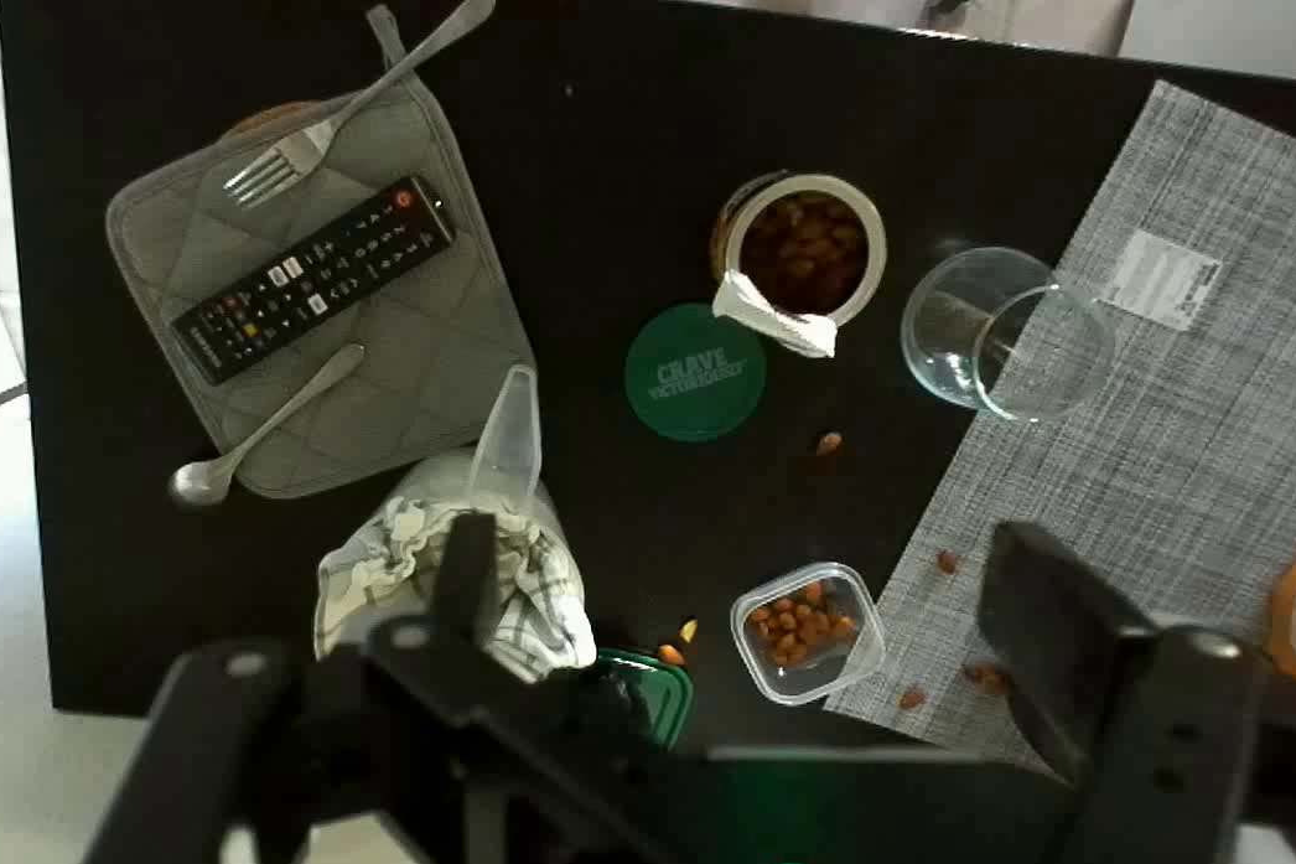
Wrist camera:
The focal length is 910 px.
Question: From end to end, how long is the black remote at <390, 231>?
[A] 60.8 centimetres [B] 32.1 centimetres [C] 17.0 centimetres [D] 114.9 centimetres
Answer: C

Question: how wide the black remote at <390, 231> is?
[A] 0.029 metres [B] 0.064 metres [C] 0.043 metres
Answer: C

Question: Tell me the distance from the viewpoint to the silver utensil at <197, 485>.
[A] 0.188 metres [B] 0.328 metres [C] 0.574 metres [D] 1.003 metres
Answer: C

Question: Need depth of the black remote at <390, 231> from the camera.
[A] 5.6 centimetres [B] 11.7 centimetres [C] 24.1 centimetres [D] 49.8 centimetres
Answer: D

